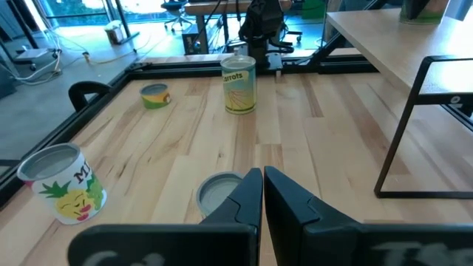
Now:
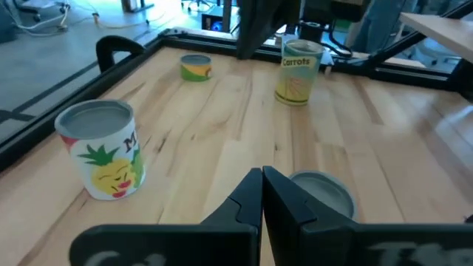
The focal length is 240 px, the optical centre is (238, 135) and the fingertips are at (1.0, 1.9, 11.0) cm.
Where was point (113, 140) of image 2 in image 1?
[63, 176]
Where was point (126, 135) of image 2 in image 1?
[75, 170]
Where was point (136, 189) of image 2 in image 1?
[98, 211]
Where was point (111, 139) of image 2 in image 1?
[61, 175]
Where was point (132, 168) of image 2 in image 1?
[88, 194]
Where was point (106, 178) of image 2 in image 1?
[67, 206]
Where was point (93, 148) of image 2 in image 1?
[48, 185]
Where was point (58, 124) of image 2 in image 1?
[19, 172]
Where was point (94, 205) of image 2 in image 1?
[65, 229]
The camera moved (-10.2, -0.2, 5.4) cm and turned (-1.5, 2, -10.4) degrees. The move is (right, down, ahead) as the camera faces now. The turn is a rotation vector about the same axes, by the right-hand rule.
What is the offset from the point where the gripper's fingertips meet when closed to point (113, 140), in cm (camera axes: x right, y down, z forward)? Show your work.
Match in image 1: (63, 176)
Lens distortion: small
Without the rotation = (63, 176) rotated by (1.5, -2, 10.4) degrees = (46, 137)
Shift in x = 46 − 113 = -67 px
Pixels from centre = 46 − 238 = -192 px
Depth = (focal length × move right − pixels from centre × move ahead) / shift = (240 × (-10.2) − (-192) × 5.4) / (-67) = (-2448 − (-1036.8)) / (-67) = -1411.2 / (-67) = 21.1 cm
Right of the camera ≈ -11.2 cm
Down from the camera ≈ 0.4 cm
Offset = (right, down, depth) − fingertips = (-11.2, 0.4, 21.1) − (1.0, 1.9, 11.0) = (-12.2, -1.5, 10.1) cm
Would the fingertips close on that exact spot? no
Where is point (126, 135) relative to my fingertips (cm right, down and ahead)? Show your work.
Match in image 1: (75, 170)
Lens distortion: small
Without the rotation = (75, 170) rotated by (1.5, -2, 10.4) degrees = (60, 133)
Shift in x = 60 − 126 = -66 px
Pixels from centre = 60 − 238 = -178 px
Depth = (focal length × move right − pixels from centre × move ahead) / shift = (240 × (-10.2) − (-178) × 5.4) / (-66) = (-2448 − (-961.2)) / (-66) = -1486.8 / (-66) = 22.5 cm
Right of the camera ≈ -10.7 cm
Down from the camera ≈ 0.0 cm
Offset = (right, down, depth) − fingertips = (-10.7, 0.0, 22.5) − (1.0, 1.9, 11.0) = (-11.7, -1.9, 11.5) cm
Would the fingertips close on that exact spot? no
